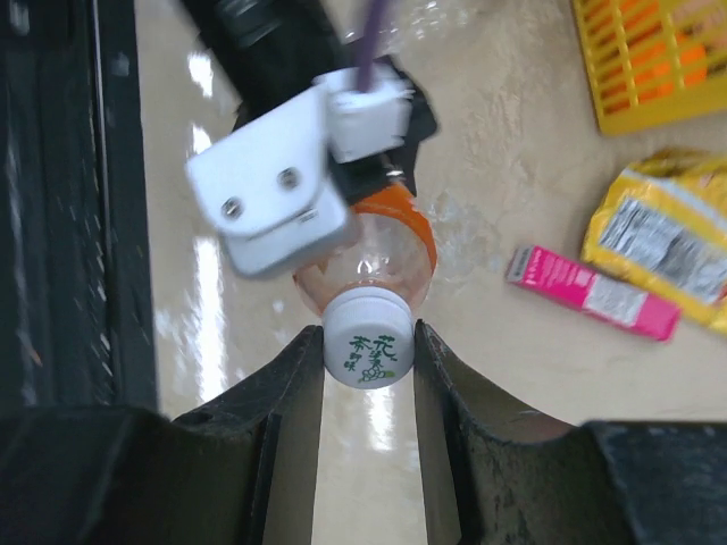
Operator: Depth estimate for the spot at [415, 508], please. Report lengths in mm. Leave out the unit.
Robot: 425
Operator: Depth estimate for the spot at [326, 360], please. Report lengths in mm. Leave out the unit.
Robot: 139
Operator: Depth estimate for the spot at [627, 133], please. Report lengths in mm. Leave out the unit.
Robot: 437
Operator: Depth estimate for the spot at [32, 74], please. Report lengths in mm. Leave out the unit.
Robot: 366
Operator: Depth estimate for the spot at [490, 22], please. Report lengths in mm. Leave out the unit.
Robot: 416
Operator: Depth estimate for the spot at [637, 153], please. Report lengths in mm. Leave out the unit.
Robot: 440
